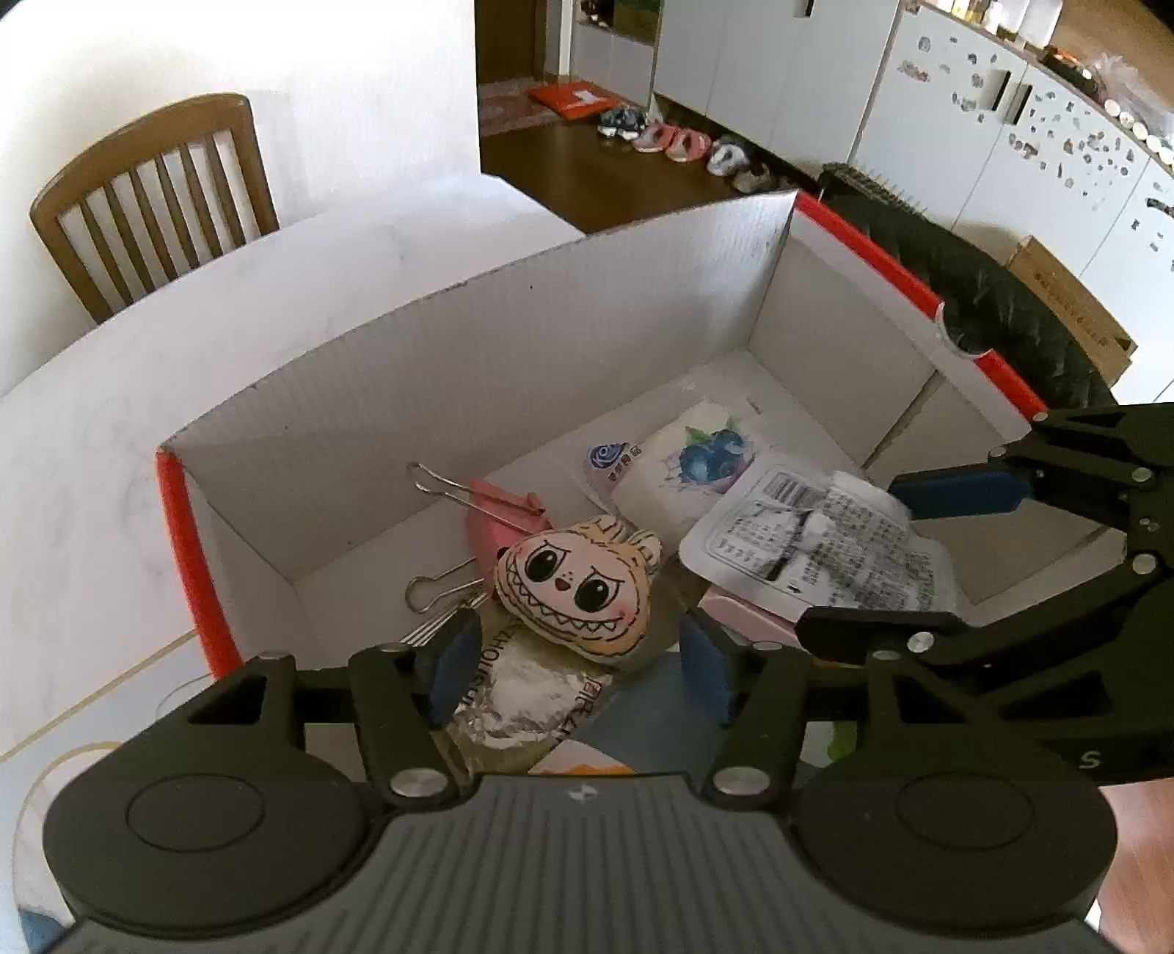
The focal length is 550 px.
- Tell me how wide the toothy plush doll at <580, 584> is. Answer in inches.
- ~1.9 inches
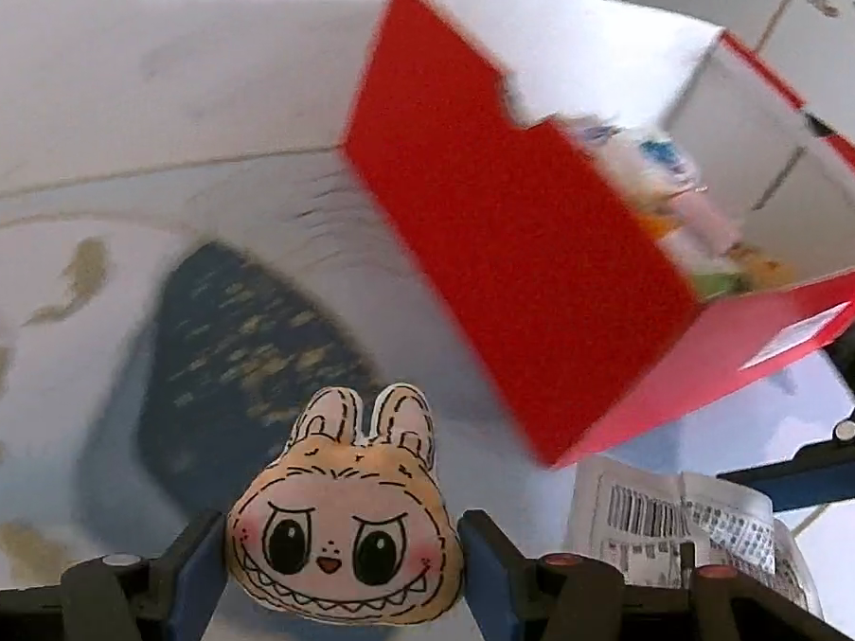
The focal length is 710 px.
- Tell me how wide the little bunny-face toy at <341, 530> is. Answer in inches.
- ~1.6 inches
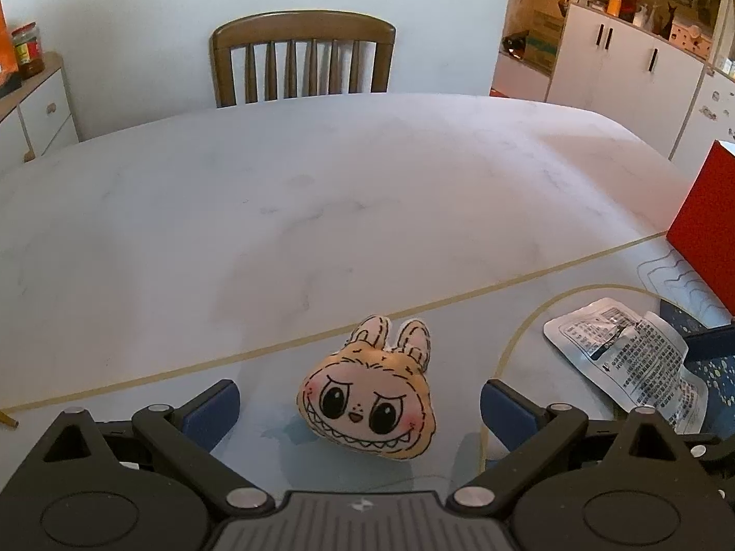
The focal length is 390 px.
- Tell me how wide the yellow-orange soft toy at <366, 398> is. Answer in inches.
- ~1.9 inches
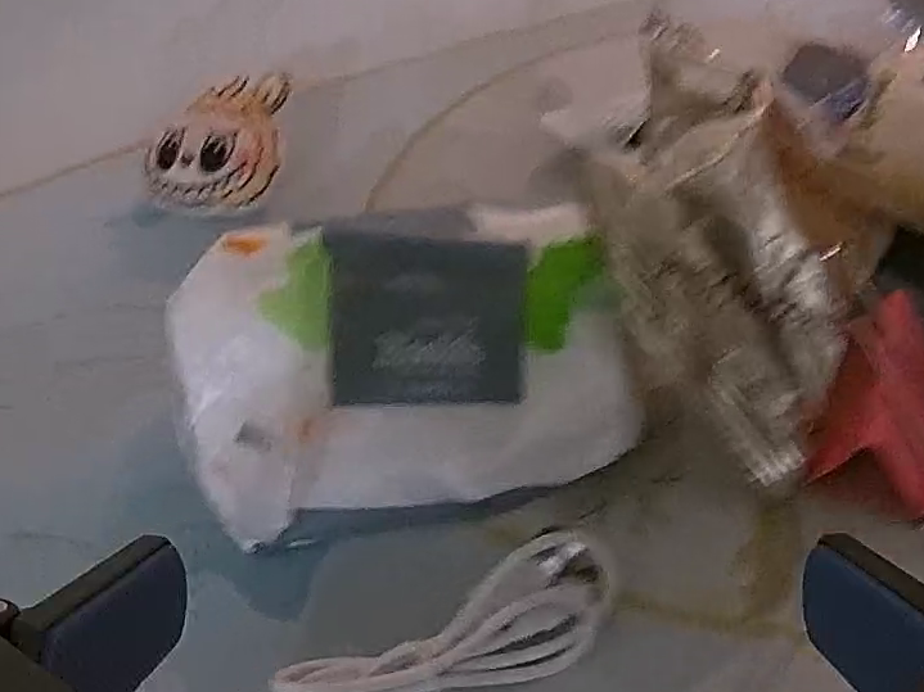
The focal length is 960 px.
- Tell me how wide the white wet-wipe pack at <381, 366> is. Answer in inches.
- ~2.7 inches
